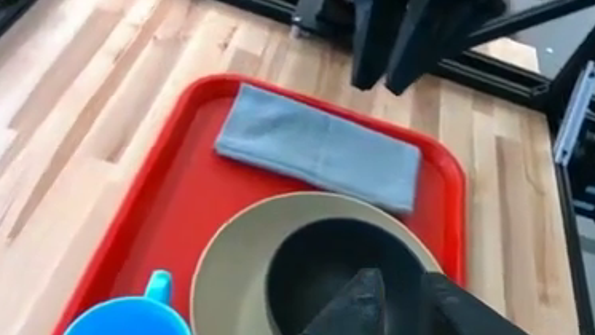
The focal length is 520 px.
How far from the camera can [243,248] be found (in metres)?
0.509

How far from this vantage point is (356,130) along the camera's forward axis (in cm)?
66.1

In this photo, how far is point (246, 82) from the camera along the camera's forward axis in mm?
667

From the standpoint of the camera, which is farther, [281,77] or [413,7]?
[281,77]

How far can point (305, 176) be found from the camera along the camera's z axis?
0.597 m

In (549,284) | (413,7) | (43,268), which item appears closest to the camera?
(413,7)

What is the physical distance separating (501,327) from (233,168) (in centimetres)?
53.4

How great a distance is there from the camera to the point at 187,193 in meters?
0.563

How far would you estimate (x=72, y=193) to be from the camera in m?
0.535

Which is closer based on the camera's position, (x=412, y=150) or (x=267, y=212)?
(x=267, y=212)

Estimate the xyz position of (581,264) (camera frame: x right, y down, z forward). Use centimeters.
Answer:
(36.5, 12.3, 61.8)

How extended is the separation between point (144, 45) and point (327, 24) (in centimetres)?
25.8

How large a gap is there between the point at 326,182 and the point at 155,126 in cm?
20.3

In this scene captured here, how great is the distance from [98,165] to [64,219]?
0.072m

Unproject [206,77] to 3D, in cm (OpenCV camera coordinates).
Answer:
(-10.6, -10.7, 64.9)

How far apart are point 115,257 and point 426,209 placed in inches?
13.71

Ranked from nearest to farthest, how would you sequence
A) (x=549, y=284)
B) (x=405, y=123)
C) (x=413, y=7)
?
1. (x=413, y=7)
2. (x=549, y=284)
3. (x=405, y=123)

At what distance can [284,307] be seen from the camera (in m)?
0.427

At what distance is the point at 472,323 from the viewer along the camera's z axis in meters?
0.076

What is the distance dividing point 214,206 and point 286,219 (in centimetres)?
8.0

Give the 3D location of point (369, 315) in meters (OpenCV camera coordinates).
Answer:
(0.012, 0.024, 0.080)

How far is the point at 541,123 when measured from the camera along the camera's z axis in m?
0.789

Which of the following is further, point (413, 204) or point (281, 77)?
point (281, 77)
